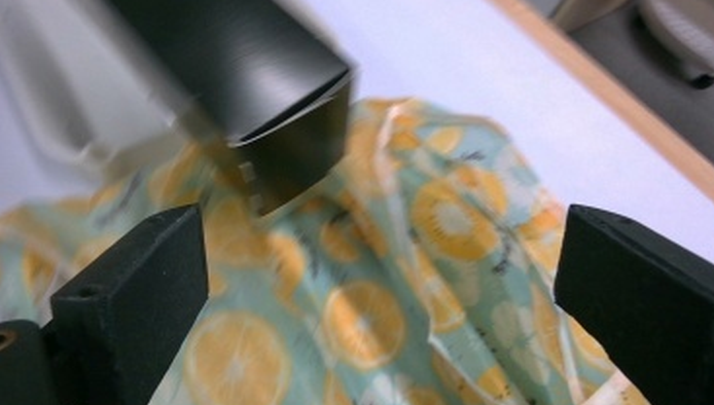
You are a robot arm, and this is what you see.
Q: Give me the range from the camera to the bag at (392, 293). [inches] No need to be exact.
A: 10
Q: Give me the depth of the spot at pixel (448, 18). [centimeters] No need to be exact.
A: 42
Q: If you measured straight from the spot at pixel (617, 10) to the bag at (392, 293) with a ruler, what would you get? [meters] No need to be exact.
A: 1.84
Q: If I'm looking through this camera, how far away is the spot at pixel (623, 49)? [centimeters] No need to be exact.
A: 149
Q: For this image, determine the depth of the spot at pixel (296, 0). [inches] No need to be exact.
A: 14
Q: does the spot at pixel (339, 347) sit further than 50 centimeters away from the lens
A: no
